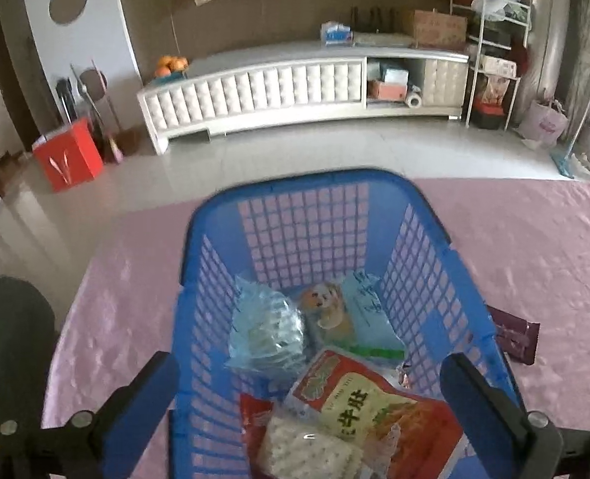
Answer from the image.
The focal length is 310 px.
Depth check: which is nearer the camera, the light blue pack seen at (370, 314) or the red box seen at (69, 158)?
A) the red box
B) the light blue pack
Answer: B
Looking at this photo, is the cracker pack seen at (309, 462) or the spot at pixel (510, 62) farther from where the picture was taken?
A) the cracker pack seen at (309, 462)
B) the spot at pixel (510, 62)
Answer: B
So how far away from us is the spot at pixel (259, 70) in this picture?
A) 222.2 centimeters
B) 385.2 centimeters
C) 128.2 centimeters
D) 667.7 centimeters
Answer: C
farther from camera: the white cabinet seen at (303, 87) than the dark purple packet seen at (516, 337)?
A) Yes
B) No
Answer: A
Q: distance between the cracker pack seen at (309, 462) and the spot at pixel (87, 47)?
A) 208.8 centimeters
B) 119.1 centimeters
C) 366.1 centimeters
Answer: A
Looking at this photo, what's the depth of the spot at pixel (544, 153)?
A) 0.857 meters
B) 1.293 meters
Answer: B
